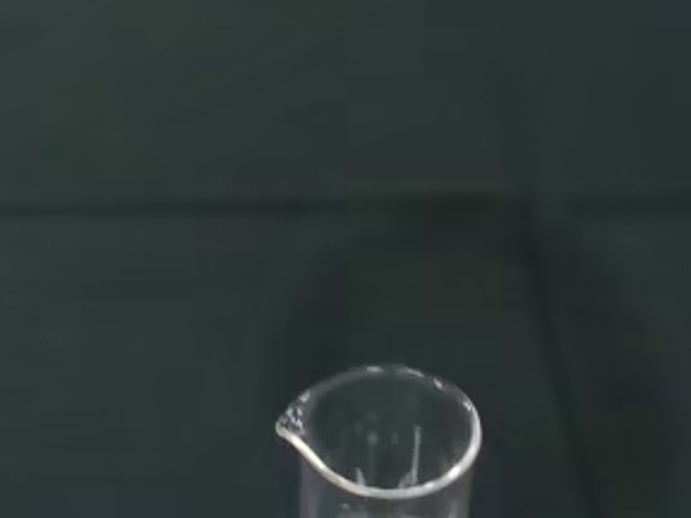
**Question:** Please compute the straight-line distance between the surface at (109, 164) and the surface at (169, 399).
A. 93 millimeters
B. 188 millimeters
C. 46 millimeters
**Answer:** B

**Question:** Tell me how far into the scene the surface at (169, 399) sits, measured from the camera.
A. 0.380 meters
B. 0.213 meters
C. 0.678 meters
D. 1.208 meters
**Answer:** C

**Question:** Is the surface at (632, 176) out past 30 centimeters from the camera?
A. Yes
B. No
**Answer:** A

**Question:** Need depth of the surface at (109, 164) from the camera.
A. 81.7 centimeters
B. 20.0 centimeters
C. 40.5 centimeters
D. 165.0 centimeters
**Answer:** A

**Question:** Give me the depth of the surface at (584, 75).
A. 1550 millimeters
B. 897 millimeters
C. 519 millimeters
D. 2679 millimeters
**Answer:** B

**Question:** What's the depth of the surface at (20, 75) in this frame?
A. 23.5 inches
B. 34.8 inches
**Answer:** B

